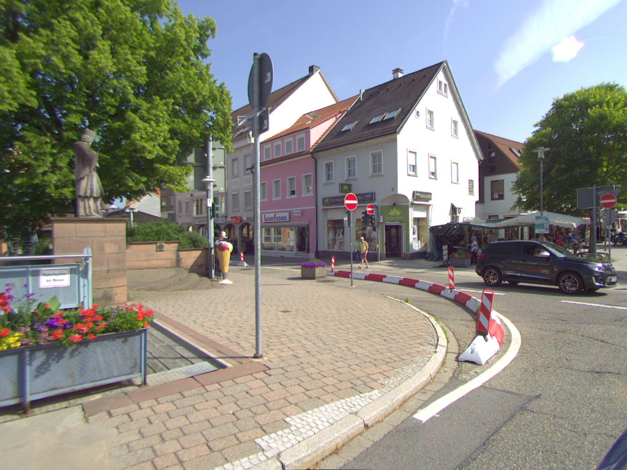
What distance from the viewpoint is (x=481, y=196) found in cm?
3369

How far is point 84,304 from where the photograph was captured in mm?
7056

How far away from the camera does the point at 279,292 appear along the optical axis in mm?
10580

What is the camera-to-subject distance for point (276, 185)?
33377 millimetres

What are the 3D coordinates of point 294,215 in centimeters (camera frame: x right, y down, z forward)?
(-153, -151, 3131)

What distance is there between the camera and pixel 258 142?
4214 millimetres

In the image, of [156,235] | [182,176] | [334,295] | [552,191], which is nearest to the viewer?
[334,295]

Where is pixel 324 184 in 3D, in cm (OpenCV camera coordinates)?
(80, -357, 2836)

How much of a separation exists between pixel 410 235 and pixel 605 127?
11.4 m

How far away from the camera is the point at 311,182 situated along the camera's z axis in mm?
29424

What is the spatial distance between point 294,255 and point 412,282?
729 inches

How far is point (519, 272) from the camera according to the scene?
1254cm

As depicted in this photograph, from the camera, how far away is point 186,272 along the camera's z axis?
523 inches

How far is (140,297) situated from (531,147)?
21388 millimetres

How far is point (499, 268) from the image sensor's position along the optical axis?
13222 mm

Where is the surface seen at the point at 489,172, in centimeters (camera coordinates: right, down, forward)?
(1560, -537, 3375)

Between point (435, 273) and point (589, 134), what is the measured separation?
488 inches

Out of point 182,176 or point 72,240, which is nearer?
point 72,240

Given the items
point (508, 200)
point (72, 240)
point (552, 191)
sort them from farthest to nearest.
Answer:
point (508, 200) → point (552, 191) → point (72, 240)

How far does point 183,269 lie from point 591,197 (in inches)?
769

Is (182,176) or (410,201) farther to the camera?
(410,201)

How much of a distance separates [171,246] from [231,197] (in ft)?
80.5

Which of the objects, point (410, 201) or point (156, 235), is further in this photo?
point (410, 201)
